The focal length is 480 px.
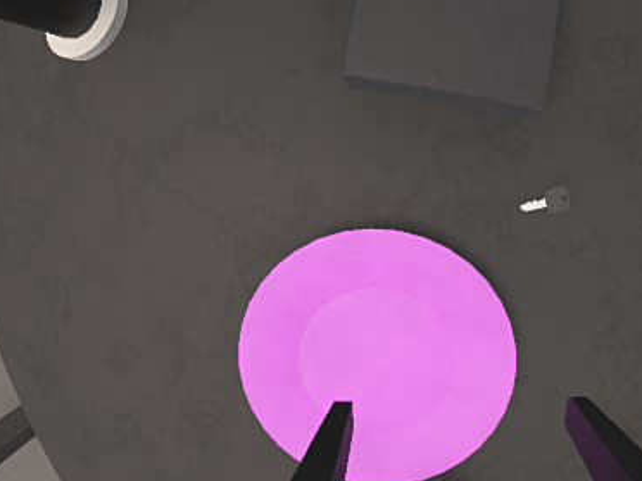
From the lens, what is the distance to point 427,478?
1.298 ft

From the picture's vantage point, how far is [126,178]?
420 millimetres

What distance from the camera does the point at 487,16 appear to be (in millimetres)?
297

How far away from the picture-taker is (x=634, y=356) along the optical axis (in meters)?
0.36

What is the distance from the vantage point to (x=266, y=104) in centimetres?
38.8

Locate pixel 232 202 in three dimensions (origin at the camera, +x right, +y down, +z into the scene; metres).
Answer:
(-0.075, -0.032, 0.404)

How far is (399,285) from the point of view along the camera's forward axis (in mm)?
382

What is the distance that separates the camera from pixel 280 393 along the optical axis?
1.341 ft

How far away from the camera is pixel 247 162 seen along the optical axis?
397 mm

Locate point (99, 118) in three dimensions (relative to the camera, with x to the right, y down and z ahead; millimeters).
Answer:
(-212, -116, 418)
